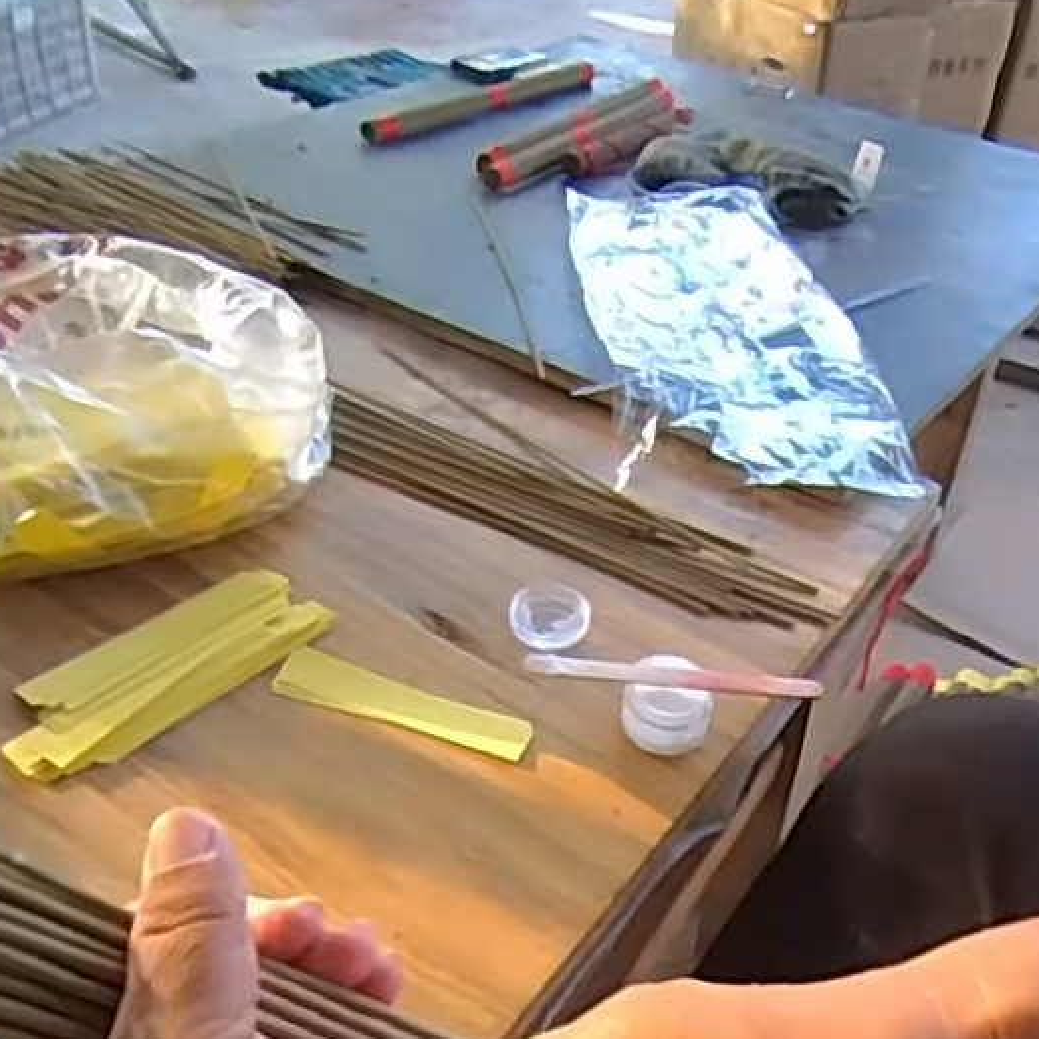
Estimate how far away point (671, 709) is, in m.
0.463
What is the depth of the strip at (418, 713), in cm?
48.3
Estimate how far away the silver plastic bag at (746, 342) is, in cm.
75.8
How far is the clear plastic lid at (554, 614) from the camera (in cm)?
53.4
